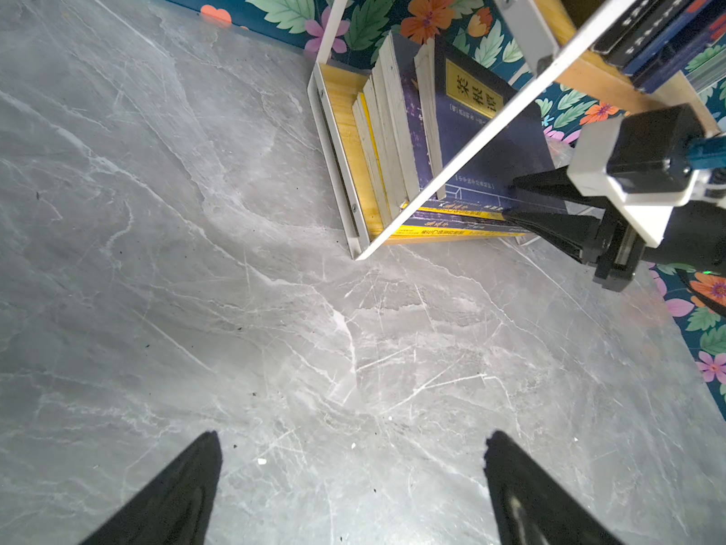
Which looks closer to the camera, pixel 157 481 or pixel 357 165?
pixel 157 481

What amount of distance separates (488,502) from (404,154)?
298 millimetres

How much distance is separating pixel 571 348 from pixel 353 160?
1.229 feet

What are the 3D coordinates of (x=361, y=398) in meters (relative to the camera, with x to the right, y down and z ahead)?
(-0.002, 0.097, 0.251)

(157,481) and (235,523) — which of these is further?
(235,523)

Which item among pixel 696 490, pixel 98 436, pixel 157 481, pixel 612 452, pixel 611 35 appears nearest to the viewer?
pixel 157 481

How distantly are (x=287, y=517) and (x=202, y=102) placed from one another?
0.33 m

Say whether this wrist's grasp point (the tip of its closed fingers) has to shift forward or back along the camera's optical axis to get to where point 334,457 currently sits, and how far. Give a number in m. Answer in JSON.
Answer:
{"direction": "forward", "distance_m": 0.130}

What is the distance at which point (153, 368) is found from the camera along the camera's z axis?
193 millimetres

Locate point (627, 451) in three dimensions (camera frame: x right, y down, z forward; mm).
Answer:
(340, 216, 398)

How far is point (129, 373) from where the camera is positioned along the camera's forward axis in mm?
187

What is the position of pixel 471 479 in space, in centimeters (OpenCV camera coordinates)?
(9.7, 17.5, 27.4)

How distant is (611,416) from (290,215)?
0.47 metres

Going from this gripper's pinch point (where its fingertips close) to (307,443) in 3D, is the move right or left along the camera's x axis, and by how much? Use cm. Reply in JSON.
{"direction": "left", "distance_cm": 3.7}

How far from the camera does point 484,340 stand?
347mm

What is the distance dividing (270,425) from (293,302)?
0.287 feet

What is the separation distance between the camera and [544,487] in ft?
0.23

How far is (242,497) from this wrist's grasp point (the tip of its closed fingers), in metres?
0.15

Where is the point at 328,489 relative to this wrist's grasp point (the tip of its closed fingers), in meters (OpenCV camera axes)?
(-0.021, 0.092, 0.120)

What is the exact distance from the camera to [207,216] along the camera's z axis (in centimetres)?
24.6

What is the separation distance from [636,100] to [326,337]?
25.4 centimetres

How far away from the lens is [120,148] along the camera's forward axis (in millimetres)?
234

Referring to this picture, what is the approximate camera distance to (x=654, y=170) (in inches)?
6.13

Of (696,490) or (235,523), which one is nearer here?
(235,523)

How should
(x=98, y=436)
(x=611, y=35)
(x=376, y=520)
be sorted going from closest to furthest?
(x=611, y=35) < (x=98, y=436) < (x=376, y=520)

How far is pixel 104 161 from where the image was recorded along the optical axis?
0.739 ft

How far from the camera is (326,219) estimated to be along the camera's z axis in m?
0.30
